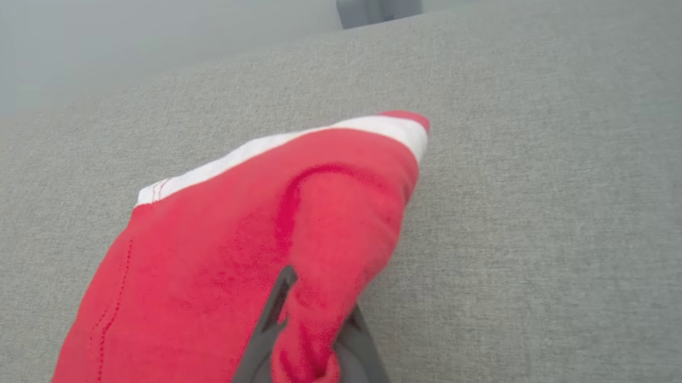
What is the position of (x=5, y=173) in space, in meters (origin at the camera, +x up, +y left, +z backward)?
(0.018, 0.319, -0.318)

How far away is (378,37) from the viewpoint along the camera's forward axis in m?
0.290

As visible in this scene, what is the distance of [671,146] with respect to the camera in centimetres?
18.0

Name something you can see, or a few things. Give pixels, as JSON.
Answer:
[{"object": "red cloth", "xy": [245, 271]}]

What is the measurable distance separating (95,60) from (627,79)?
762mm

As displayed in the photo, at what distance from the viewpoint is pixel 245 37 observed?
1.948 ft

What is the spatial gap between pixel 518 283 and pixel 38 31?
80.3cm

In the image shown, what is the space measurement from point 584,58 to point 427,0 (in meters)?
0.373

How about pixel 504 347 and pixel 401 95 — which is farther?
pixel 401 95

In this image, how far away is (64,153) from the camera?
30.6 centimetres

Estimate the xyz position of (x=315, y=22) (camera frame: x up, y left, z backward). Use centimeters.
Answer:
(25.5, 4.0, -57.2)

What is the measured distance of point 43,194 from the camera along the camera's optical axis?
27.7 cm

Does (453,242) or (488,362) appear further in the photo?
(453,242)

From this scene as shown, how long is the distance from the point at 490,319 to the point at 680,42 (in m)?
0.195

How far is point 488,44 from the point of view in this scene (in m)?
0.251

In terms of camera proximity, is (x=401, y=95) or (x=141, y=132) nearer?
(x=401, y=95)

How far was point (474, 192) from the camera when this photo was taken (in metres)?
0.187

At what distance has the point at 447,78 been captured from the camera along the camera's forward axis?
0.789 ft
